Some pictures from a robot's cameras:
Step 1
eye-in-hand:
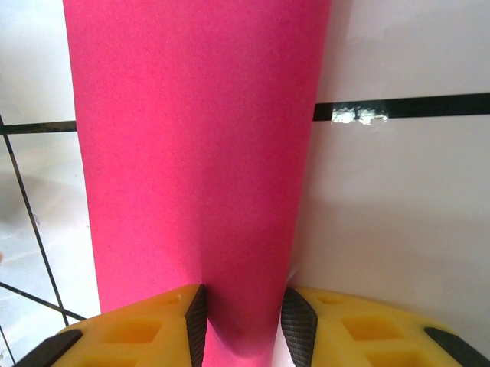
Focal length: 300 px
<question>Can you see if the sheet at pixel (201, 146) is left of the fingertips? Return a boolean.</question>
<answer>True</answer>
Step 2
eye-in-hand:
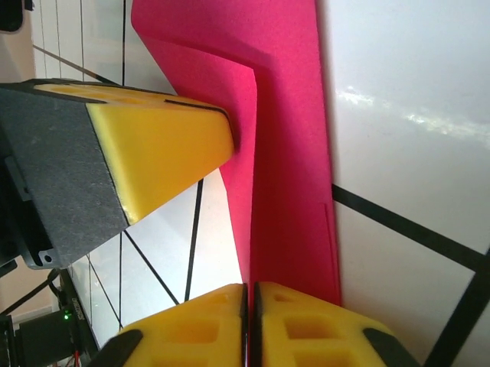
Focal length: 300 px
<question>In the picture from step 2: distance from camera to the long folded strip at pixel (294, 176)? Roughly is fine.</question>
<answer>87mm</answer>
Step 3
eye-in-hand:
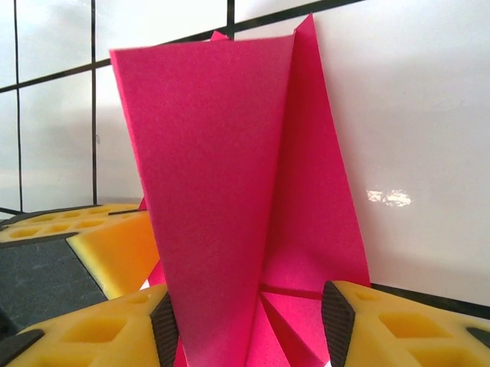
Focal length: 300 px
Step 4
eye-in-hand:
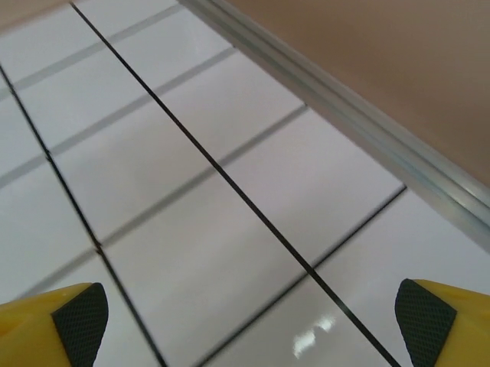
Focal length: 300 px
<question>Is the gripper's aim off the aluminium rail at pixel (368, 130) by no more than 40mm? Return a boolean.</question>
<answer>False</answer>
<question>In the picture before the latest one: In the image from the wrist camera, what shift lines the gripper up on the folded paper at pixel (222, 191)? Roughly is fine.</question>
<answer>8mm to the left, 35mm up</answer>
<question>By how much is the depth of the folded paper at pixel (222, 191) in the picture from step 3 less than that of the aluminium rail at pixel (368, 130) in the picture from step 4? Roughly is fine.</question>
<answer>154mm</answer>
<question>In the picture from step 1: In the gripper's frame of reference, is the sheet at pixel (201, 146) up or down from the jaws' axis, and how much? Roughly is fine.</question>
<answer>45mm up</answer>
